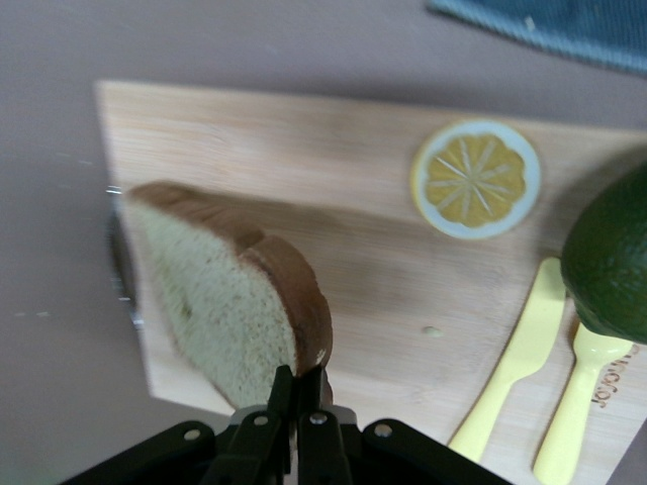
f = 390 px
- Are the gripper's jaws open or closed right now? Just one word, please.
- Closed
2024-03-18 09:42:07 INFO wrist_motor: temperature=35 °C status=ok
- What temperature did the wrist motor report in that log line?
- The wrist motor reported a temperature of 35 °C.
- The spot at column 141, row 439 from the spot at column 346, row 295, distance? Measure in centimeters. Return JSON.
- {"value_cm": 27.2}
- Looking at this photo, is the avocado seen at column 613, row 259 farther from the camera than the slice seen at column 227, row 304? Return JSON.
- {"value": false}
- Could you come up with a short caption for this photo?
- A robot's gripper reaches in over a wooden board set with food and utensils.
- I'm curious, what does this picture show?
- A black gripper is at a piece of bread on a wooden board that also holds a lemon slice, a dark green fruit and two pale yellow utensils, with some blue fabric nearby.
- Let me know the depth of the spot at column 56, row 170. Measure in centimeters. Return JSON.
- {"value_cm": 25.6}
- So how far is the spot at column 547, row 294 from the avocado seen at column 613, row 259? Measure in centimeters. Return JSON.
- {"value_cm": 6.3}
